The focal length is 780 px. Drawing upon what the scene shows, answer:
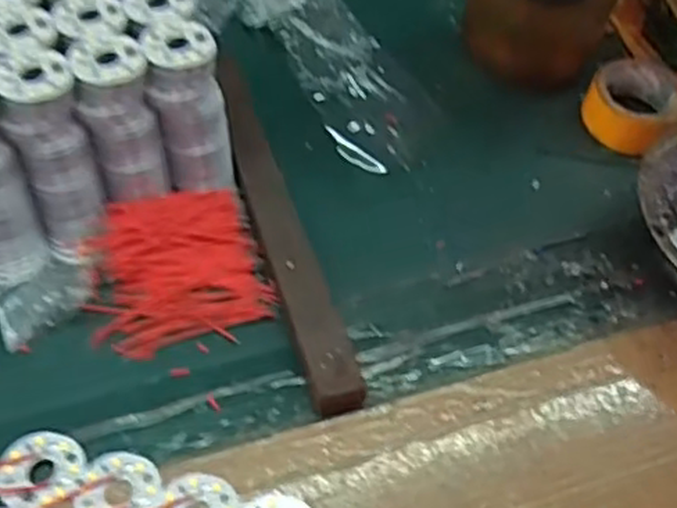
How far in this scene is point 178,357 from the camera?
0.332 m

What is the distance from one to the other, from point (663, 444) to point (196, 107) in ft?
0.808

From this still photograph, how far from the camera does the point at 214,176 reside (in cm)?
37.3

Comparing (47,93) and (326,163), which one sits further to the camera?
(326,163)

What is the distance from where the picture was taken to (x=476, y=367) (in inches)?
13.41

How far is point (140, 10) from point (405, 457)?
227mm

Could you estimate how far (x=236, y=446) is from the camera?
1.011 feet

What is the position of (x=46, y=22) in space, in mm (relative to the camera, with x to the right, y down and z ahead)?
(-127, -101, 341)

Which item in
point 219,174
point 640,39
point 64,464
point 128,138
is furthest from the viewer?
point 640,39

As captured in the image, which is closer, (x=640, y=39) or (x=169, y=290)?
(x=169, y=290)

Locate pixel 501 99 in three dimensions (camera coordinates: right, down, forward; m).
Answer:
(0.094, -0.090, 0.451)

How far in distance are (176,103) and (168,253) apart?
0.219 feet

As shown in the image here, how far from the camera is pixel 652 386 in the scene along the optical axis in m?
0.339

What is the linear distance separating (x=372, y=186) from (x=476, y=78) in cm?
11.1

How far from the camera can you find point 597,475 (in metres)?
0.310

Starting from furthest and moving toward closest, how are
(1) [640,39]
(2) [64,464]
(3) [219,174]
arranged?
(1) [640,39]
(3) [219,174]
(2) [64,464]

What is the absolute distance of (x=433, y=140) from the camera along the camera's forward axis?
0.422 meters

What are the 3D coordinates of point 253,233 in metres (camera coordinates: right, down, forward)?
(-0.040, -0.009, 0.367)

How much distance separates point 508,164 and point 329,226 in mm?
108

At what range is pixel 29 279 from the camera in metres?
0.345

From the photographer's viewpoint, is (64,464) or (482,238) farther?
(482,238)

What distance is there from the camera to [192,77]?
1.112ft

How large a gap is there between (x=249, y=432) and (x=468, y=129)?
0.212 metres
